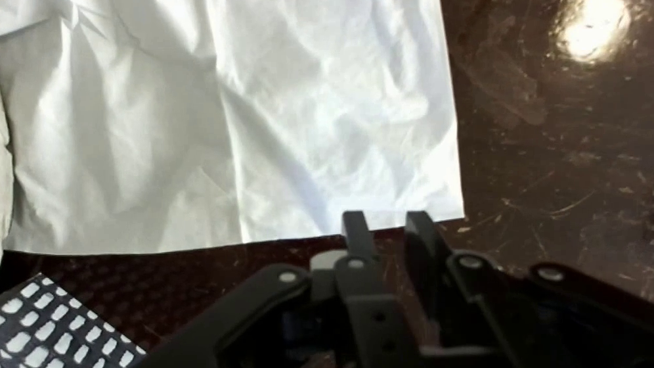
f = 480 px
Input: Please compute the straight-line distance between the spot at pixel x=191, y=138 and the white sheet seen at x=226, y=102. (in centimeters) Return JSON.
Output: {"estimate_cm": 2.2}
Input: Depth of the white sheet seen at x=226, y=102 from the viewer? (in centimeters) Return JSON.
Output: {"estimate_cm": 20.0}
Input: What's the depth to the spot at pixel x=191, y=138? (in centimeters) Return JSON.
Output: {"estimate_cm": 20.5}
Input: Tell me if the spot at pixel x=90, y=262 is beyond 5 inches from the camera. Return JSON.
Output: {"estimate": true}
